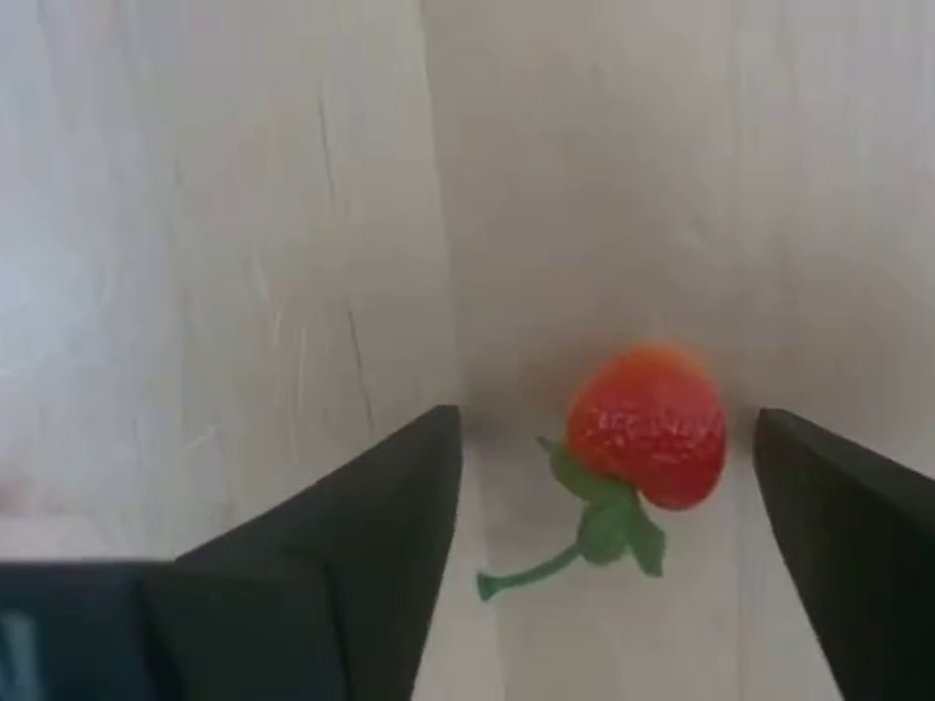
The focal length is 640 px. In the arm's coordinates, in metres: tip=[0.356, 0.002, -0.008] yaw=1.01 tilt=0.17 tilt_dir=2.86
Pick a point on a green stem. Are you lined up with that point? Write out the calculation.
Green stem: at (491, 585)
Going straight down, the gripper lands at: (610, 457)
Offset right in the image ≈ -0.022 m
Offset up in the image ≈ -0.028 m
Image right, in the arm's axes = (cos(yaw), sin(yaw)) = (cos(1.01), sin(1.01)) = (0.532, 0.847)
Image up, in the arm's axes = (-sin(yaw), cos(yaw)) = (-0.847, 0.532)
Move = offset right · image right + offset up · image up = -0.022 · (0.532, 0.847) + (-0.028) · (-0.847, 0.532) = (0.012, -0.034) m
Target = tip + move = (0.356, 0.002) + (0.012, -0.034) = (0.368, -0.032) m
Distance to move = √(0.012² + (-0.034)²) = 0.036 m
Lined up (within 0.02 m)? 0.036 ≥ 0.02, so no
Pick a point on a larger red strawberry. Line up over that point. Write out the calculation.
Larger red strawberry: at (641, 448)
Going straight down, the gripper lands at: (610, 457)
Offset right in the image ≈ 0.004 m
Offset up in the image ≈ 0.006 m
Image right, in the arm's axes = (cos(yaw), sin(yaw)) = (cos(1.01), sin(1.01)) = (0.532, 0.847)
Image up, in the arm's axes = (-sin(yaw), cos(yaw)) = (-0.847, 0.532)
Move = offset right · image right + offset up · image up = 0.004 · (0.532, 0.847) + 0.006 · (-0.847, 0.532) = (-0.003, 0.007) m
Target = tip + move = (0.356, 0.002) + (-0.003, 0.007) = (0.353, 0.009) m
Distance to move = √((-0.003)² + 0.007²) = 0.008 m
Lined up before the move (within 0.02 m)? 0.008 < 0.02, so yes
